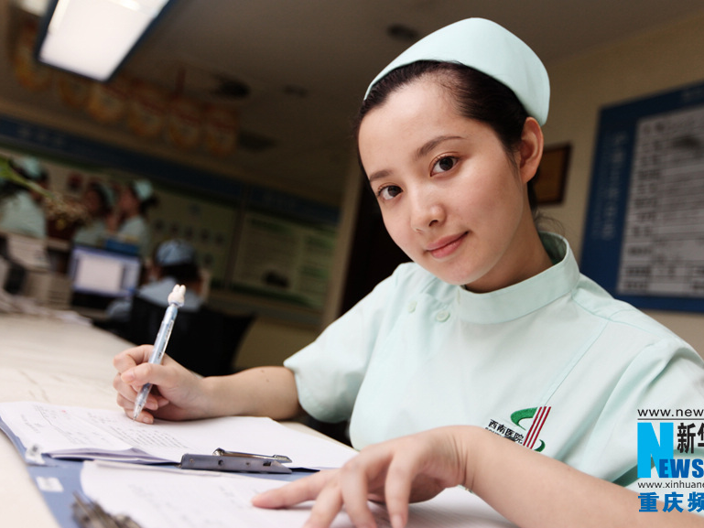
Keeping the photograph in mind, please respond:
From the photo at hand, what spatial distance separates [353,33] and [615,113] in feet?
5.08

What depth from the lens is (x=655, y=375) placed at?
2.04ft

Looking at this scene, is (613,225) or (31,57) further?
(31,57)

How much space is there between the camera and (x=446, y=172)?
2.44 ft

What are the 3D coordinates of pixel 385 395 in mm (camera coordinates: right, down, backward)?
(52, 204, -882)

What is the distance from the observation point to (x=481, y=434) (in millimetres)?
539

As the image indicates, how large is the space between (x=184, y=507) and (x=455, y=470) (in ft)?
0.77

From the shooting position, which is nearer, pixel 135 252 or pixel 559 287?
pixel 559 287

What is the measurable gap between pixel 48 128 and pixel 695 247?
574 cm

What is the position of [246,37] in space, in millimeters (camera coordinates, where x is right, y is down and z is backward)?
(-687, -1477, -3743)

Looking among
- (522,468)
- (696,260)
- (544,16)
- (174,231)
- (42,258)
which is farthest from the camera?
(174,231)

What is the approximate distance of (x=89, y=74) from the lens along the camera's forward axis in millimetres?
3612

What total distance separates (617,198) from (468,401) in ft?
7.79

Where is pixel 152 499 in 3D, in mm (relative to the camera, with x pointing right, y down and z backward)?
(-158, 186, -454)

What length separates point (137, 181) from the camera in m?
5.92

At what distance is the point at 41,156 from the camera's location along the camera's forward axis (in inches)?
224

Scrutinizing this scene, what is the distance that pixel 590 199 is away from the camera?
9.61ft

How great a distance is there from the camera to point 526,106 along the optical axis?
0.82 m

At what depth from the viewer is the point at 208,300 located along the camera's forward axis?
6414 millimetres

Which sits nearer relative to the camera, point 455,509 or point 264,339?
point 455,509

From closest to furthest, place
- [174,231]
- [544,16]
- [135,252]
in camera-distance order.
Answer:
[544,16], [135,252], [174,231]

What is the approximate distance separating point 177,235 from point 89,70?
114 inches

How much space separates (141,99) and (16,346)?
3.17 metres
